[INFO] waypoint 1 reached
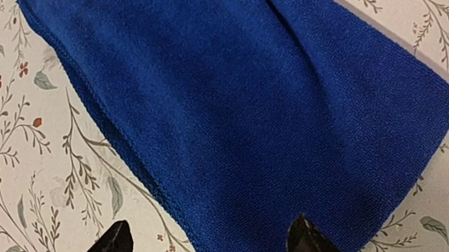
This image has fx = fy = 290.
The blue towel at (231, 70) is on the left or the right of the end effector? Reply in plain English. Easy: right.
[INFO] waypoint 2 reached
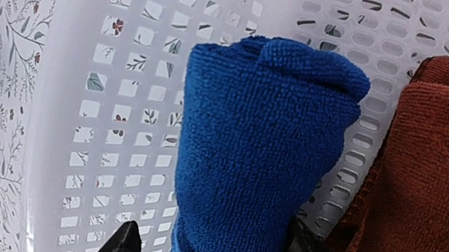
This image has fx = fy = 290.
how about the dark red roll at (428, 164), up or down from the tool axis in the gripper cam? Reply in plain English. I'd say up.
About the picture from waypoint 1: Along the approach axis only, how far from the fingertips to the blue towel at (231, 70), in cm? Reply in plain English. 7.5 cm in the pointing direction.
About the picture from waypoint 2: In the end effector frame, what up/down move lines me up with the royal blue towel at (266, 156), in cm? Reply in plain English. Shift 3.6 cm up to line up.
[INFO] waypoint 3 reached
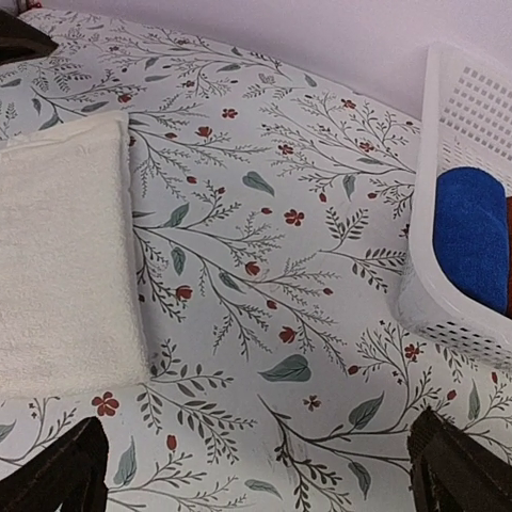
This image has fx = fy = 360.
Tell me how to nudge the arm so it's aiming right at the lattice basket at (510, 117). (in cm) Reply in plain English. The move is 30.7 cm to the right and 8.9 cm up.
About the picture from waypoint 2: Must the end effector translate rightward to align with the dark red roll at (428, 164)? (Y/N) Y
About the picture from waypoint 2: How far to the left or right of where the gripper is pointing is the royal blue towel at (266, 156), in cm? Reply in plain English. Roughly 1.5 cm to the right.
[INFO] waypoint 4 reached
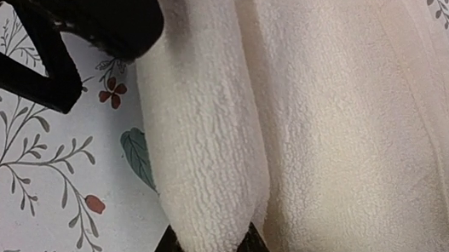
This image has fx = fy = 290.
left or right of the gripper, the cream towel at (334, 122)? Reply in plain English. Going by the photo, right.
